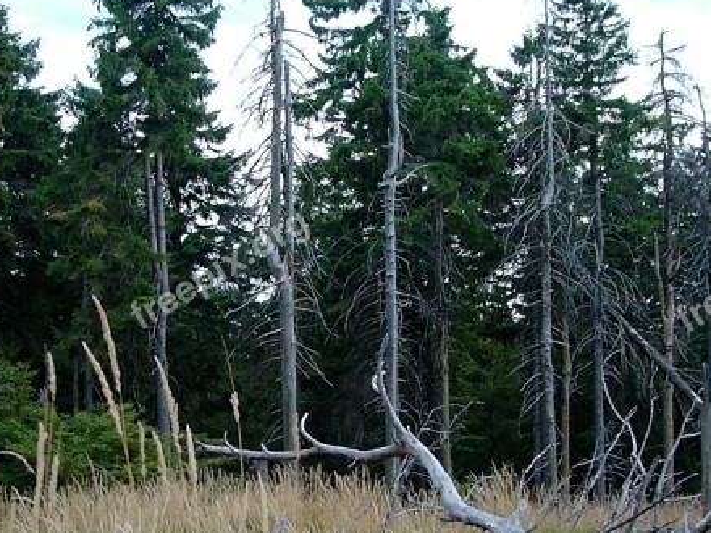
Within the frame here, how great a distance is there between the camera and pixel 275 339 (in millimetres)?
19463

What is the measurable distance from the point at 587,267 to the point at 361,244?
5586 millimetres

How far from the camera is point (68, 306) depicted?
27.1m

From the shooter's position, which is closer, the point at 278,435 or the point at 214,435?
the point at 278,435

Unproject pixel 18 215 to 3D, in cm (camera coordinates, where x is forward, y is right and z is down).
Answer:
(2582, -1011, -155)

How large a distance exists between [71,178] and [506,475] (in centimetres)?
1532

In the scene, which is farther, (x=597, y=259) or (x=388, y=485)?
(x=597, y=259)

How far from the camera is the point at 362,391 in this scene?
23252 millimetres

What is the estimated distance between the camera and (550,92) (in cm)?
1957

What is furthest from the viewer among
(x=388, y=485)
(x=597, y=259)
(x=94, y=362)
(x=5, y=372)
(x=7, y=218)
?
(x=7, y=218)

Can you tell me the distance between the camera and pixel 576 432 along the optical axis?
29.8 meters

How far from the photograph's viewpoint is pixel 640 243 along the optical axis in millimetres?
25265

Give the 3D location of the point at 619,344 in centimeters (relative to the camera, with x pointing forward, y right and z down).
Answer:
(2138, 614, 187)

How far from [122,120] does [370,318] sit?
823 centimetres

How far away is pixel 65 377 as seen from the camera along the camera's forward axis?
28187 mm

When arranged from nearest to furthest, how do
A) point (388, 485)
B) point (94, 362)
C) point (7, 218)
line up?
point (94, 362), point (388, 485), point (7, 218)

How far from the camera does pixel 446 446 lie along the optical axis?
62.9 ft

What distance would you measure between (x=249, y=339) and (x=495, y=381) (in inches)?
389

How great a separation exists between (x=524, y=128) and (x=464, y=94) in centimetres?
211

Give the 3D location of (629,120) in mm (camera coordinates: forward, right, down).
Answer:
(23882, 6950, -3698)

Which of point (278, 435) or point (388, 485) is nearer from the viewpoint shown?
point (388, 485)

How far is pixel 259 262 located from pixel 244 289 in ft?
13.9

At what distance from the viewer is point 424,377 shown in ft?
78.6
